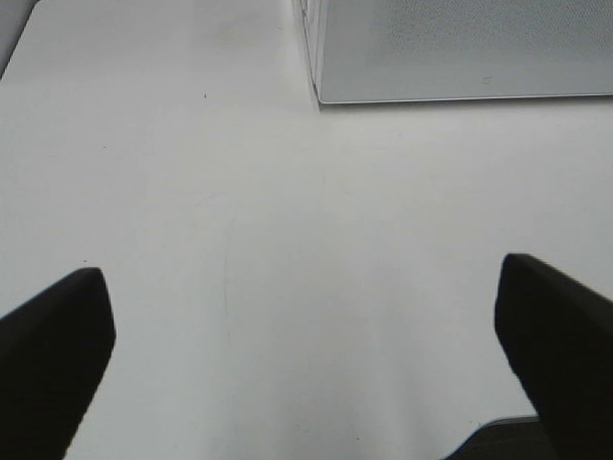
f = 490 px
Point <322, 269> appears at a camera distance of forty-two centimetres.
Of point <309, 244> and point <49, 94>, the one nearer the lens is point <309, 244>.
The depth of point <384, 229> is forty-five centimetres.
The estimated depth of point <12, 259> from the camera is forty-two centimetres.
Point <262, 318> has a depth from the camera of thirty-nine centimetres.
